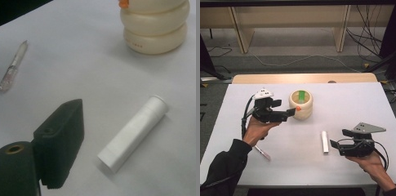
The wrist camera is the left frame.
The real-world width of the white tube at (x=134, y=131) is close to 0.023 m.
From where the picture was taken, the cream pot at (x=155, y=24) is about 0.235 m away.
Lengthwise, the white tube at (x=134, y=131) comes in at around 0.094 m.
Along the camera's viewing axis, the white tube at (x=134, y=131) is 0.173 m out.
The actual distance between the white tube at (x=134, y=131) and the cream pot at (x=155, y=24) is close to 0.148 m.
